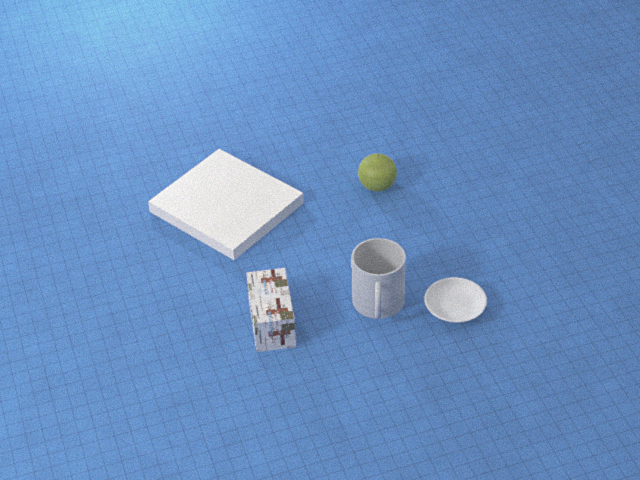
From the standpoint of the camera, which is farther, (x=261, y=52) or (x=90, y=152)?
(x=261, y=52)

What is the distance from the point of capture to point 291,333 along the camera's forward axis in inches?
87.48

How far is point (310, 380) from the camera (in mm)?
2193

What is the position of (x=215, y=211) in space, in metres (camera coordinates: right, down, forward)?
(-0.191, -0.052, 2.461)

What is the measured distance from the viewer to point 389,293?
2.253 m

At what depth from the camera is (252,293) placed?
2242mm

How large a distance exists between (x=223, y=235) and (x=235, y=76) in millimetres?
516

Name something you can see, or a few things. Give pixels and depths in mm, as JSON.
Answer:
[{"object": "bowl", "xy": [455, 300], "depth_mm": 2310}]

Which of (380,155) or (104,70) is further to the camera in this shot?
(104,70)

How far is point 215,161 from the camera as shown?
2565 millimetres

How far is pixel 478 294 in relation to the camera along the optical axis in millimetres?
2303

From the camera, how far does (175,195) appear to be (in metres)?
2.496

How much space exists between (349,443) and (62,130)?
978 millimetres

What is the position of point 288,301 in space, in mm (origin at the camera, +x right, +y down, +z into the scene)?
(-52, 102, 2226)

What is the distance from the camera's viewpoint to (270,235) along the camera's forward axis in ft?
8.033

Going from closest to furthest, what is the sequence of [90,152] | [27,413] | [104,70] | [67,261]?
[27,413]
[67,261]
[90,152]
[104,70]

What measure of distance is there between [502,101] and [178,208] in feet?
2.336

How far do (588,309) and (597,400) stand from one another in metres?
0.201
